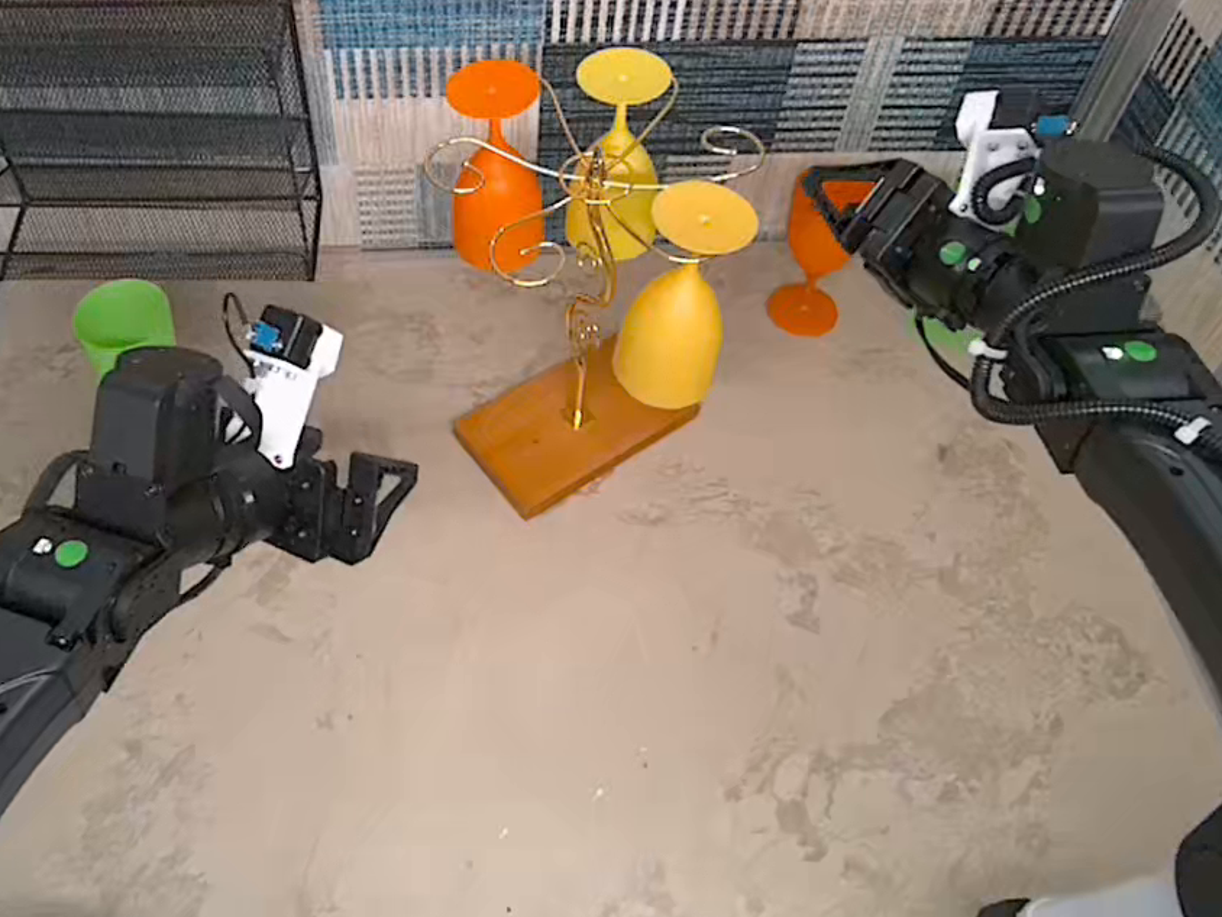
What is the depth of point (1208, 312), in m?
0.999
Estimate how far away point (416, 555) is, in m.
0.997
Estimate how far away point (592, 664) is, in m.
0.934
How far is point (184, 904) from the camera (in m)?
0.811
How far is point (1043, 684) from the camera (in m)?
0.926
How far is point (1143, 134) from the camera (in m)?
1.089
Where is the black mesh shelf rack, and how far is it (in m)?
(97, 116), 1.130 m
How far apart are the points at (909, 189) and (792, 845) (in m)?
0.500
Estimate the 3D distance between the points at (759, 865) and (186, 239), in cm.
85.7
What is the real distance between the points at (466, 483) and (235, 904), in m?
0.412
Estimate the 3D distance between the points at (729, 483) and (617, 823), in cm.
34.1
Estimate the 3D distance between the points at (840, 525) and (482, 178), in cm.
46.1
